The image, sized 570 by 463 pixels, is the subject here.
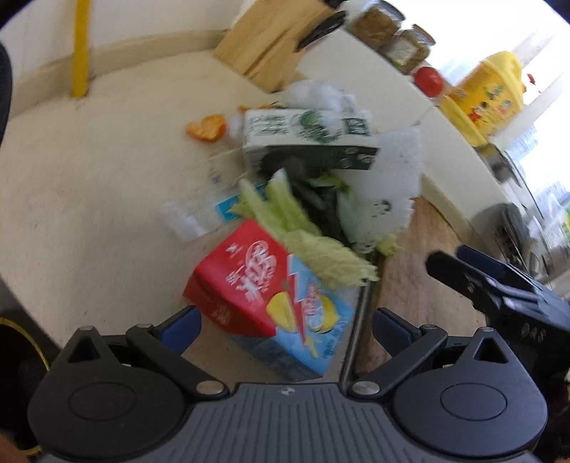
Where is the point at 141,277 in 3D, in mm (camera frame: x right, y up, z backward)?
(-105, -21, -171)

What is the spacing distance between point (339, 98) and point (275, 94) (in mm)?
178

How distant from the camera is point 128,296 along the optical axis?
0.159 m

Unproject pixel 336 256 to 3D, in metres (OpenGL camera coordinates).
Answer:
(0.037, -0.007, -0.202)

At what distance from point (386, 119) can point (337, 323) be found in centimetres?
47.0

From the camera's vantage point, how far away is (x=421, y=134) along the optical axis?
47.5 cm

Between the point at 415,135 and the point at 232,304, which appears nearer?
the point at 232,304

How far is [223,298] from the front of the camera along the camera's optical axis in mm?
160

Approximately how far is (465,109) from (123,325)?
24.44 inches

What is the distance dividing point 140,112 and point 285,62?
276mm

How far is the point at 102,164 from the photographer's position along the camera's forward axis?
0.192 metres

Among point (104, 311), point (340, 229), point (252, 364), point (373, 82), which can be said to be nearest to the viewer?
point (104, 311)

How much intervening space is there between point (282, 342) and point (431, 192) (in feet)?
1.755

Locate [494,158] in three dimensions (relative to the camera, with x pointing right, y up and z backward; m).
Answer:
(0.478, 0.207, -0.452)

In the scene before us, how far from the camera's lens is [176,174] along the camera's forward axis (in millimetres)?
232

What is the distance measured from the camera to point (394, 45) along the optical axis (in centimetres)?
39.5

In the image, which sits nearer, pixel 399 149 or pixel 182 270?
pixel 182 270

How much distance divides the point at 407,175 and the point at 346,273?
15.5cm

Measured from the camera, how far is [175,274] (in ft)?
0.614

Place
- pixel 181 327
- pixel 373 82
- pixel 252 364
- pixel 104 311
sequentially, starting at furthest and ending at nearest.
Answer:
pixel 373 82, pixel 252 364, pixel 104 311, pixel 181 327

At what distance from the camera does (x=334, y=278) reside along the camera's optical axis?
20.0cm

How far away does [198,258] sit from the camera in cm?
20.4

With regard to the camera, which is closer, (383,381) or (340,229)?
(383,381)
